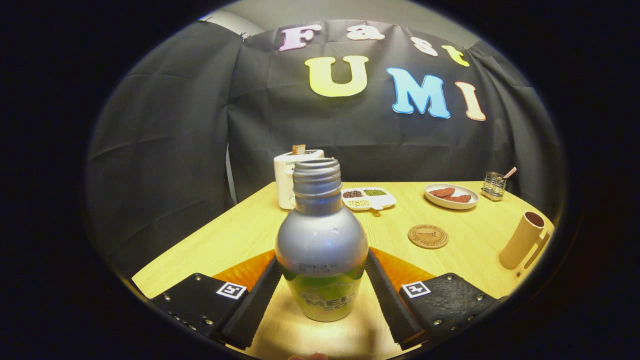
Along the camera's viewing axis, pixel column 339, row 272 is 9 centimeters out.
Along the camera's viewing axis, pixel column 367, row 161 is 68 centimeters out.
Along the camera's viewing axis, pixel column 393, row 121 is 61 centimeters out.
Along the camera's viewing axis, pixel column 354, row 125 is 64 centimeters out.
Along the camera's viewing axis, pixel column 335, row 225 is 10 centimeters out.
Along the camera's viewing axis, pixel column 415, row 277 is 8 centimeters out.
Pixel column 228, row 97 has a depth from the camera of 64 centimeters.
Straight-line distance, pixel column 354, row 125 to pixel column 228, row 97: 69 centimeters.
